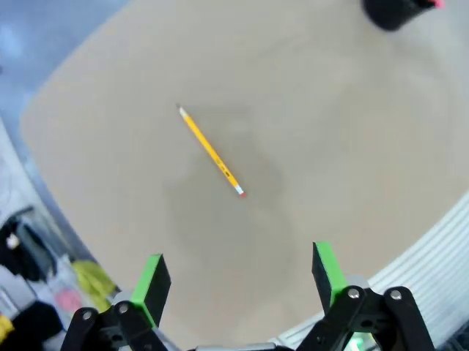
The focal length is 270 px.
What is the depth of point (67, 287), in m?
1.27
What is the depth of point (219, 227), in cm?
38.8
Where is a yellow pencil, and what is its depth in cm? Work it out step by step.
Pixel: (211, 152)
Edge pixels: (177, 105), (244, 197)
Size in the image = sqrt((244 - 177)^2 + (197 - 105)^2) = 114 px
Actual size ≈ 16.3 cm
Distance = focal length * actual size / size in the image = 270 * 16.3 / 114 = 38.6 cm
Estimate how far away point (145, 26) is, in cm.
34.2
